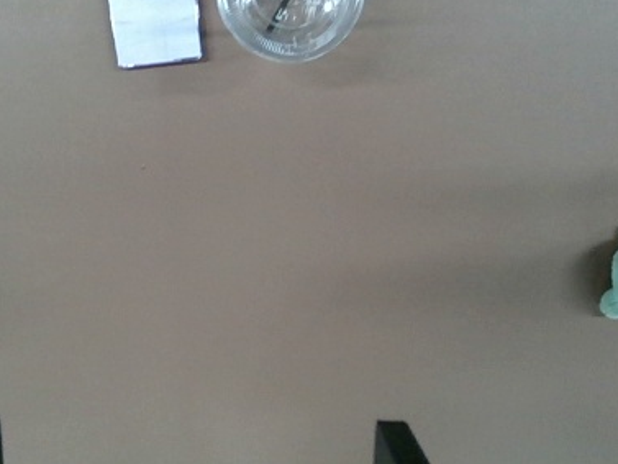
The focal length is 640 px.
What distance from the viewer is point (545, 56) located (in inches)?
23.04

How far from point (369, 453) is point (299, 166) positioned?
313 millimetres

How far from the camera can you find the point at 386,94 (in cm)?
58.0

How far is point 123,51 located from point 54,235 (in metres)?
0.19

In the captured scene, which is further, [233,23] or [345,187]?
[345,187]

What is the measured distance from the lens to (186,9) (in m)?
0.53

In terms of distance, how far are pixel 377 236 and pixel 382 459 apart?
47.7cm

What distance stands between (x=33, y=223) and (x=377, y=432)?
20.25 inches

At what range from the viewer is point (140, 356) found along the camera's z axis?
62.6 cm

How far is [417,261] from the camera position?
2.057 feet

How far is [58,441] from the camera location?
64.3 centimetres

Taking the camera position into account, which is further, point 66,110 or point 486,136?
point 486,136

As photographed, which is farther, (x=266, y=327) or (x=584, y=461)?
(x=584, y=461)

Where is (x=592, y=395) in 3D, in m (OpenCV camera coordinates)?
(0.286, 0.166, 0.686)

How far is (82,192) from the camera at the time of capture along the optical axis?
0.58 metres

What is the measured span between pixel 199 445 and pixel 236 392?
72 millimetres

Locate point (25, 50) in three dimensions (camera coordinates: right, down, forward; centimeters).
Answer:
(-25.3, -16.3, 53.6)

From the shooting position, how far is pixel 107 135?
0.56 metres

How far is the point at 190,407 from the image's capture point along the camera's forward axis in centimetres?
64.6

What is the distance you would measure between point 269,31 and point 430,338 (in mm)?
362

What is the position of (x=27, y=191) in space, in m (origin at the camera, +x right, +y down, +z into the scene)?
(-0.265, -0.038, 0.570)

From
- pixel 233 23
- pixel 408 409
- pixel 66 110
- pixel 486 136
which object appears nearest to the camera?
pixel 233 23

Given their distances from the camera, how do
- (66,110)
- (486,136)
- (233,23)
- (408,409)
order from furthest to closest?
(408,409) → (486,136) → (66,110) → (233,23)
